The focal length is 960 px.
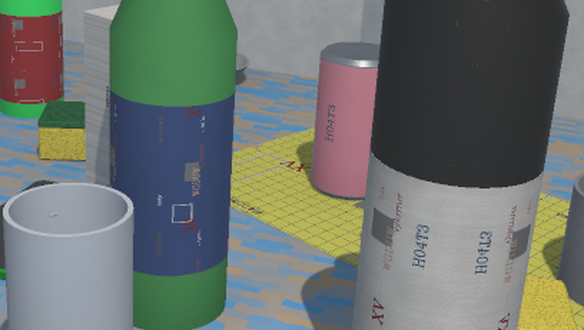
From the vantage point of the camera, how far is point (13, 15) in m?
0.90

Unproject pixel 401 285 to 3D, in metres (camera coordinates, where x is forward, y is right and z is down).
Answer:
(0.480, 0.054, 0.060)

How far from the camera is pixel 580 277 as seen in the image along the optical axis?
26.19 inches

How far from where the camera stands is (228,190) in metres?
0.60

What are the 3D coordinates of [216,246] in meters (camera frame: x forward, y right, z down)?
(0.600, -0.047, 0.051)

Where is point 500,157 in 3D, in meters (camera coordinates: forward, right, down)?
(0.447, 0.097, -0.003)

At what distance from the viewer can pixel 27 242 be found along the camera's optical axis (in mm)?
482

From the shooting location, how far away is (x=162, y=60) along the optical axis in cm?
53.6

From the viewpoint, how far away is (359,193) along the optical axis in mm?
803

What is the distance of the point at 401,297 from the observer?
0.48 meters

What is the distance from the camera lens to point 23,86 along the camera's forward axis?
92.9 centimetres

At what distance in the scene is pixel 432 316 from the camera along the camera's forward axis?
1.569ft
